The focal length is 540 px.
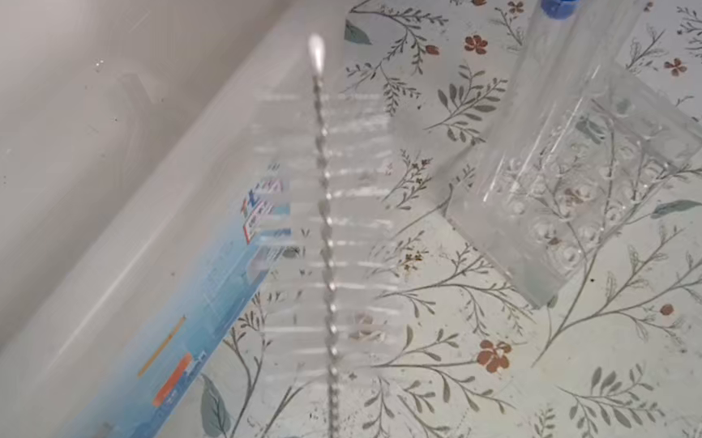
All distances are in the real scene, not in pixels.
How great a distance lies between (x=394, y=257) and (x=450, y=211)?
44 mm

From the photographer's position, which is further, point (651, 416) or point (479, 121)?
point (479, 121)

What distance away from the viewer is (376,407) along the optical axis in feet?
0.939

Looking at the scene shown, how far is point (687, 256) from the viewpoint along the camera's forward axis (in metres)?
0.329

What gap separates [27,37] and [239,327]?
20.7 cm

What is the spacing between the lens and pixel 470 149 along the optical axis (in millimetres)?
358

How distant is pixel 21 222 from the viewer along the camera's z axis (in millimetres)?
326

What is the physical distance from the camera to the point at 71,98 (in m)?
0.365

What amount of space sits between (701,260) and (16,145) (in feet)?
1.397

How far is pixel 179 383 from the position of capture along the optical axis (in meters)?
0.251

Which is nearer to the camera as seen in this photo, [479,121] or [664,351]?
[664,351]

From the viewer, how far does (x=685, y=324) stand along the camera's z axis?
0.310 metres

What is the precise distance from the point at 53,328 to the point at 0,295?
225 millimetres

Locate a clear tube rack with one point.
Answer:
(577,195)

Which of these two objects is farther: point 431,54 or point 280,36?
point 431,54

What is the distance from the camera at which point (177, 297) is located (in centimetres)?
19.7

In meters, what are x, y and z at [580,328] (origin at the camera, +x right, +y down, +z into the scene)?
(0.128, 0.058, 0.308)

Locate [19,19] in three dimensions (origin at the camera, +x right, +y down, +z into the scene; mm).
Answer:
(-194, -108, 321)
